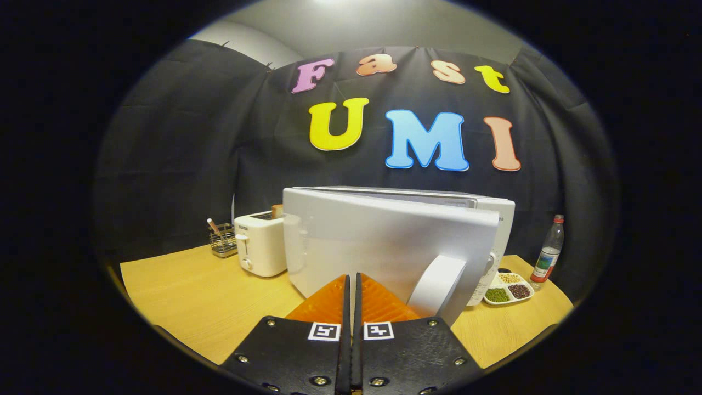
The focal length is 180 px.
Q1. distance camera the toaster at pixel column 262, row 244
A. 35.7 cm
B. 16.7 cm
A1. A

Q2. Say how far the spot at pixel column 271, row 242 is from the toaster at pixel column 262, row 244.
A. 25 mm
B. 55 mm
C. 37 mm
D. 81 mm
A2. A

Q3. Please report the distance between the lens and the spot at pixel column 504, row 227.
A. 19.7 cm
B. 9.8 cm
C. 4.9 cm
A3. A

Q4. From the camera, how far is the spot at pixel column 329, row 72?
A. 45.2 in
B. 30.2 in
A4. B

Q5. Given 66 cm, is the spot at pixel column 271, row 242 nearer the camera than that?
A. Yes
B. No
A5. A

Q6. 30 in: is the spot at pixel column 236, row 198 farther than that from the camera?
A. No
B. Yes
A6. B

